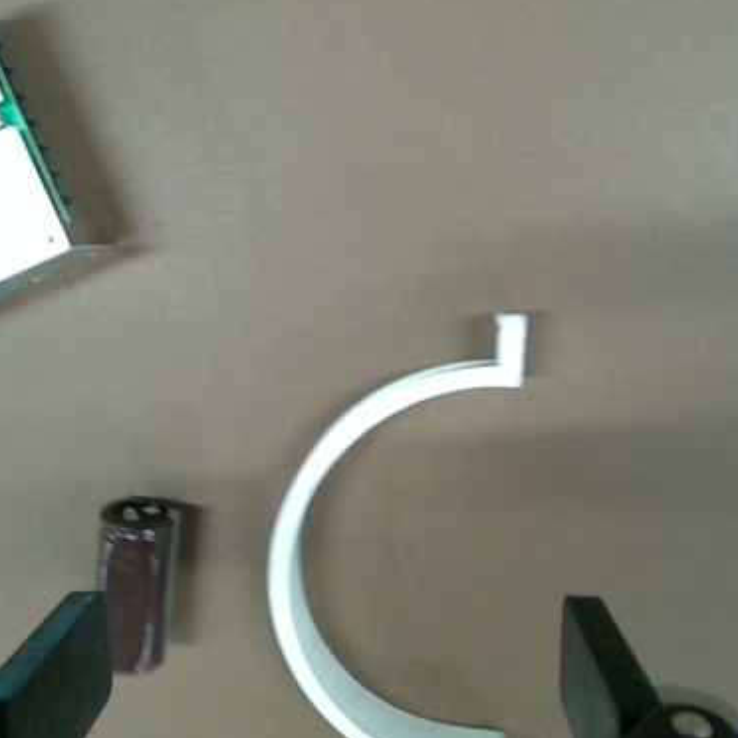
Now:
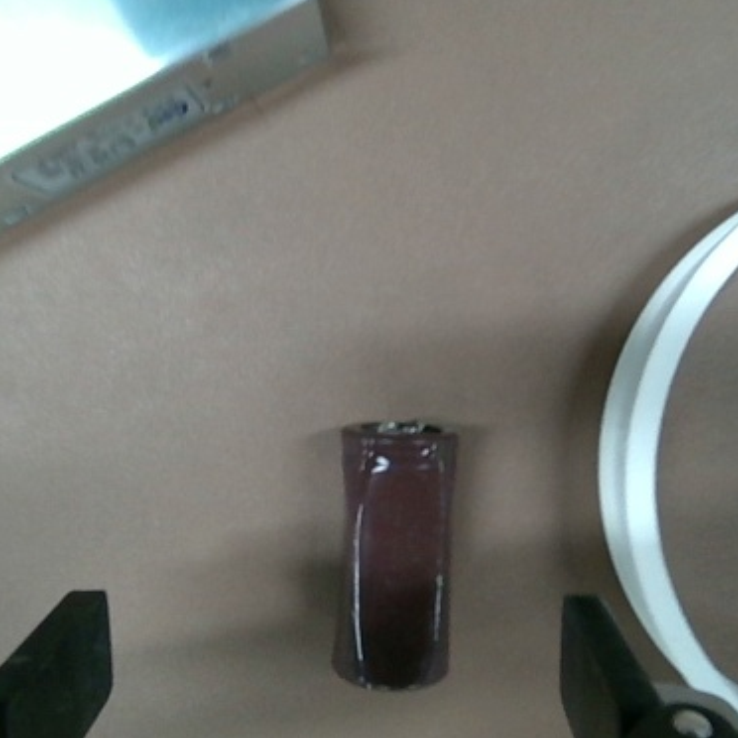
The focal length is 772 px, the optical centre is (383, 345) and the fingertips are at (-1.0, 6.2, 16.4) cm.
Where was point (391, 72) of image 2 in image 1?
[160, 261]
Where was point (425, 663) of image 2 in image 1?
[143, 662]
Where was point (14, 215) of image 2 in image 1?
out of view
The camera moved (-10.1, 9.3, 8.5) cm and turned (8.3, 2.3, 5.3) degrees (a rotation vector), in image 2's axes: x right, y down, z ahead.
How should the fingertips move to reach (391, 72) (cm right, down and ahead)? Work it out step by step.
Match in image 1: (160, 261)
Lens distortion: small
Without the rotation = (160, 261) rotated by (-8.3, -2.3, -5.3) degrees = (125, 395)
Parallax in y = 395 − 72 = 323 px
Pixels from centre = 395 − 345 = 50 px
Depth = (focal length × move down − pixels from centre × move ahead) / parallax = (772 × 9.3 − 50 × 8.5) / 323 = (7179.6 − 425) / 323 = 6754.6 / 323 = 20.9 cm
Right of the camera = (x − centre x) × depth / focal length = (391 − 383) × 20.9 / 772 = 0.2 cm
Down from the camera = (y − centre y) × depth / focal length = (72 − 345) × 20.9 / 772 = -7.4 cm
Offset = (right, down, depth) − fingertips = (0.2, -7.4, 20.9) − (-1.0, 6.2, 16.4) = (1.2, -13.6, 4.5) cm
Between the fingers? no
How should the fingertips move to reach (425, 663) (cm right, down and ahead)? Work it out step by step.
Match in image 1: (143, 662)
Lens distortion: small
Without the rotation = (143, 662) rotated by (-8.3, -2.3, -5.3) degrees = (127, 832)
Parallax in x = 127 − 425 = -298 px
Pixels from centre = 127 − 383 = -256 px
Depth = (focal length × move right − pixels from centre × move ahead) / parallax = (772 × (-10.1) − (-256) × 8.5) / (-298) = (-7797.2 − (-2176)) / (-298) = -5621.2 / (-298) = 18.9 cm
Right of the camera = (x − centre x) × depth / focal length = (425 − 383) × 18.9 / 772 = 1.0 cm
Down from the camera = (y − centre y) × depth / focal length = (663 − 345) × 18.9 / 772 = 7.8 cm
Offset = (right, down, depth) − fingertips = (1.0, 7.8, 18.9) − (-1.0, 6.2, 16.4) = (2.0, 1.6, 2.5) cm
Between the fingers? no
